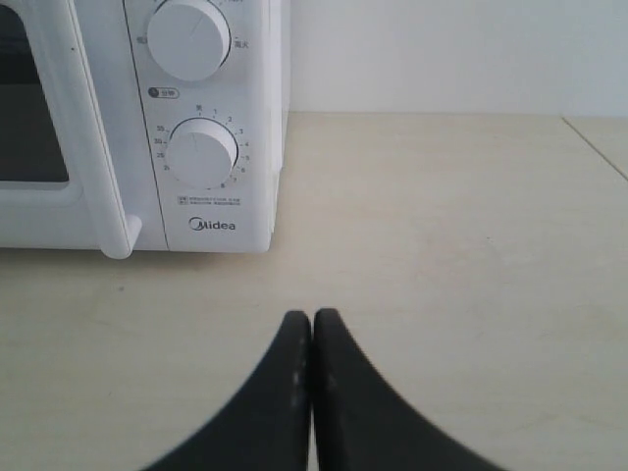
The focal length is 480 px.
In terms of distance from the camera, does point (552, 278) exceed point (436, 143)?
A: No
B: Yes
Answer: A: No
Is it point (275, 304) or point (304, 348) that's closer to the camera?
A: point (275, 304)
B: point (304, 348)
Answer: B: point (304, 348)
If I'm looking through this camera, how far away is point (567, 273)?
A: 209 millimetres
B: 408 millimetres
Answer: B: 408 millimetres
